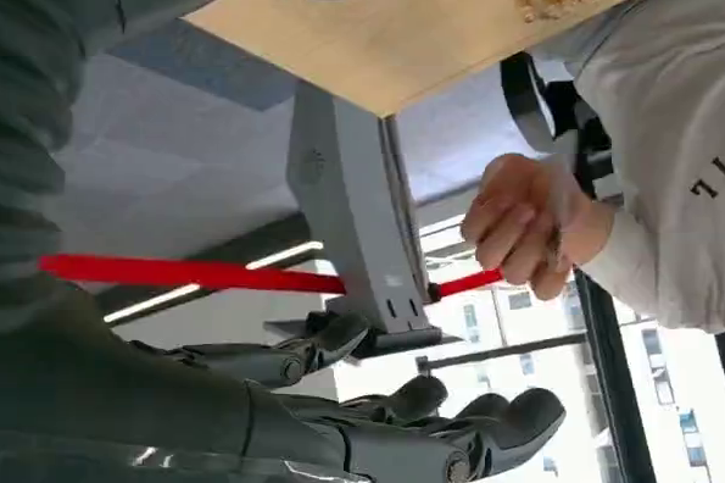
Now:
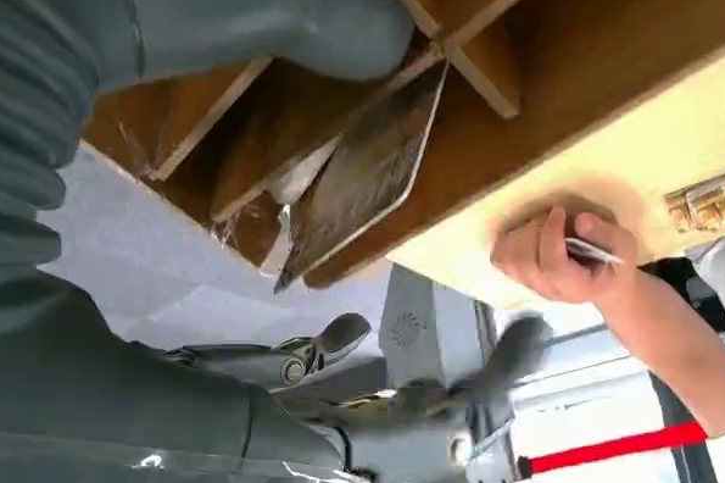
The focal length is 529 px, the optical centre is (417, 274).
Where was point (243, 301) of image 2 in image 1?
[145, 156]
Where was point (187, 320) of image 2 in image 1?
[86, 179]
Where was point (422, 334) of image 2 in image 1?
[325, 170]
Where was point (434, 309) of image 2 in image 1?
[337, 142]
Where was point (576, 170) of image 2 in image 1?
out of view
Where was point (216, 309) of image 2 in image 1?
[117, 166]
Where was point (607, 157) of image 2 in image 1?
out of view
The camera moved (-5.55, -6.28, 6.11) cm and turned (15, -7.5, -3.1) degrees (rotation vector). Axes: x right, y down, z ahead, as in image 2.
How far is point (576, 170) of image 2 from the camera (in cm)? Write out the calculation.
Same point in image 1: out of view, so can't triangulate
Depth by eye: about 38.0 cm
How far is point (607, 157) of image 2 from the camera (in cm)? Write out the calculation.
Same point in image 1: out of view, so can't triangulate
Depth by eye: about 37.1 cm
